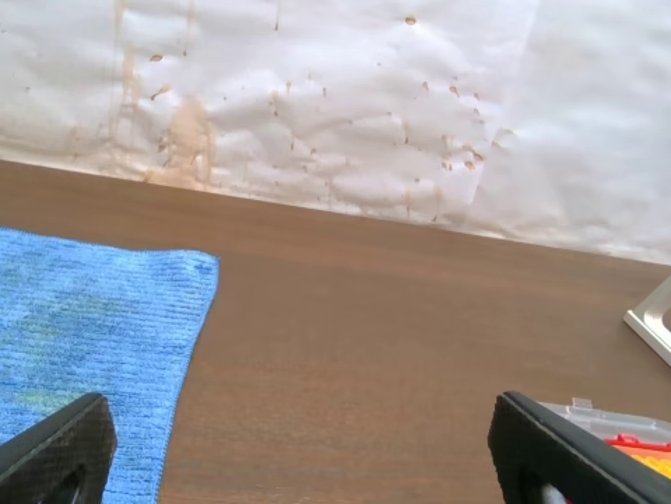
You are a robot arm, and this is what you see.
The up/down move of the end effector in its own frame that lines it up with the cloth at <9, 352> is 12.9 centimeters down.
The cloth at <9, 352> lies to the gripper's left.
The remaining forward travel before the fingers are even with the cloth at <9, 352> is 16.8 centimeters.
